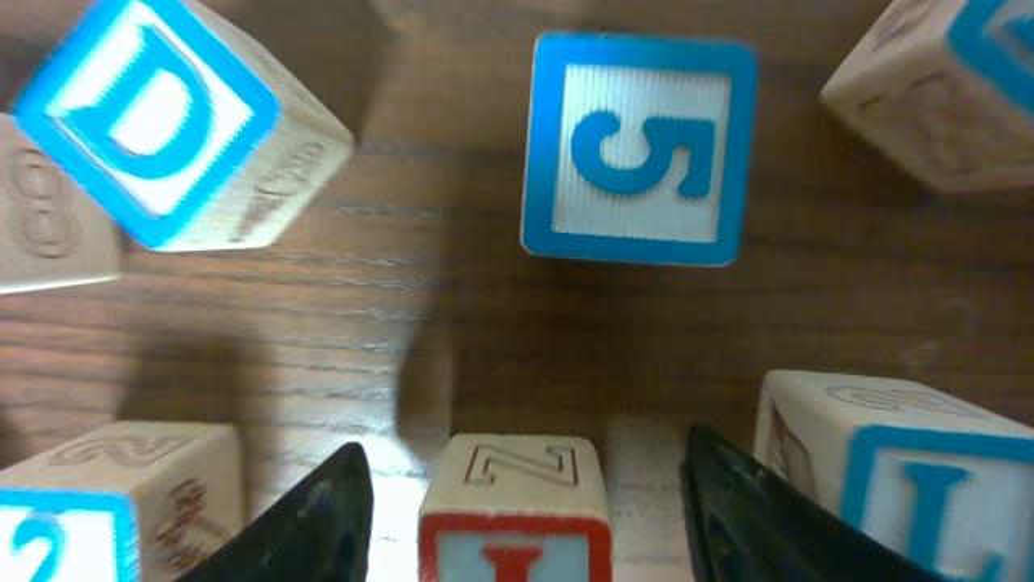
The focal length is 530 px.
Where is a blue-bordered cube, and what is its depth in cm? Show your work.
Location: (640, 123)
Endpoints: (632, 260), (647, 38)
Span in the image = sqrt((647 - 632)**2 + (260 - 38)**2) = 223 px
Real span ~ 3.0 cm
Depth = focal length * real span / span in the image = 530 * 3.0 / 223 = 7.1 cm
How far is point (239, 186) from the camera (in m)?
0.080
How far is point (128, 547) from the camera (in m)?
0.083
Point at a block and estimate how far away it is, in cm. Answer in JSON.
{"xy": [163, 105], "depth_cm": 7.5}
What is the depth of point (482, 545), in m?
0.077
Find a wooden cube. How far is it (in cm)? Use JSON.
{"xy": [902, 458], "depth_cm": 7.3}
